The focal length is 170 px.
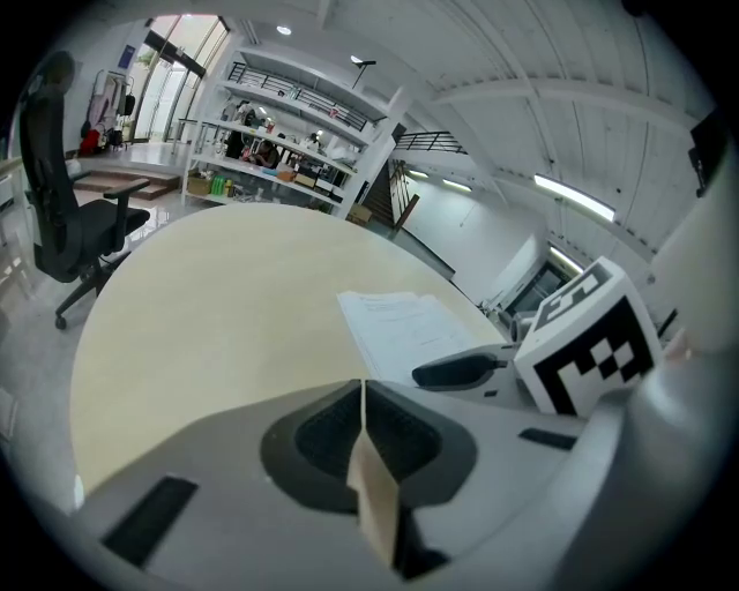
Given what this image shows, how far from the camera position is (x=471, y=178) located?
152.20 inches

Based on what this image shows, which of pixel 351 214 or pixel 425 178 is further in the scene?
pixel 425 178

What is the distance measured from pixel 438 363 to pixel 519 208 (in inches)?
207.66

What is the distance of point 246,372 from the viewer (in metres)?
0.12

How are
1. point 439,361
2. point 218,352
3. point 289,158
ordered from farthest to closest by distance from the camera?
point 289,158 → point 439,361 → point 218,352

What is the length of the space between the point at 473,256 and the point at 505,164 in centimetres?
239.8

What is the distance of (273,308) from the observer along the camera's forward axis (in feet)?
0.60

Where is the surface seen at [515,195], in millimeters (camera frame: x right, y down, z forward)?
(3440, -2318, 2941)

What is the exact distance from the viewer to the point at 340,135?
1805 millimetres

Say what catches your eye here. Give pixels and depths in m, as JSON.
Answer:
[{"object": "book", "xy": [398, 329], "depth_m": 0.260}]

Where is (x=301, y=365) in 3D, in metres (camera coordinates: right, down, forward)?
(-0.060, 0.065, 0.151)

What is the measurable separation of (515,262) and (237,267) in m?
5.13

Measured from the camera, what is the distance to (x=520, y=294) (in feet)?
15.97

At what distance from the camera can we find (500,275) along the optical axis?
142.23 inches

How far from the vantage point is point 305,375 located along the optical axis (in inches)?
5.70

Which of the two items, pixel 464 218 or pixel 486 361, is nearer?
pixel 486 361

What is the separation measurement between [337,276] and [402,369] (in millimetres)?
190

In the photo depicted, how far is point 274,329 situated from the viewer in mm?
165
